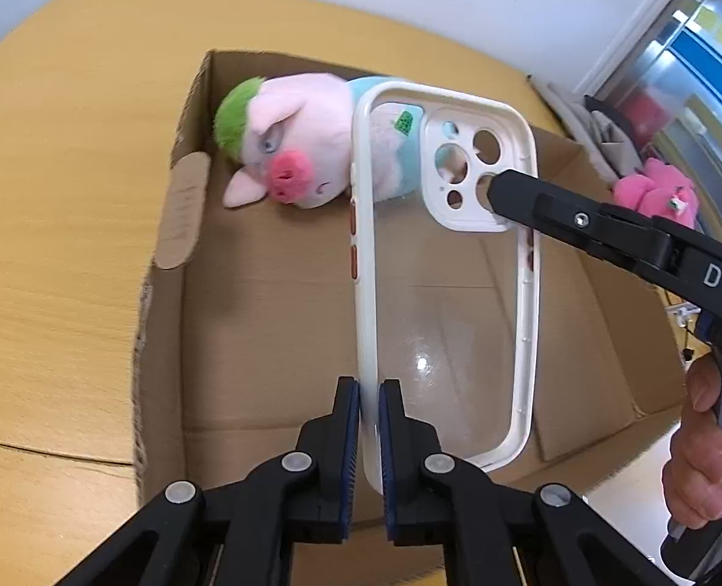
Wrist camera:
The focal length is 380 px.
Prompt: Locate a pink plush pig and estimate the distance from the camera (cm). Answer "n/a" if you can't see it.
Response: (293, 141), 20.0 cm

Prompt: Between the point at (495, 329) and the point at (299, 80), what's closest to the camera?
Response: the point at (299, 80)

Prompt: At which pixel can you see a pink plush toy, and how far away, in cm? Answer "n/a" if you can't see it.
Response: (657, 193), 48.2 cm

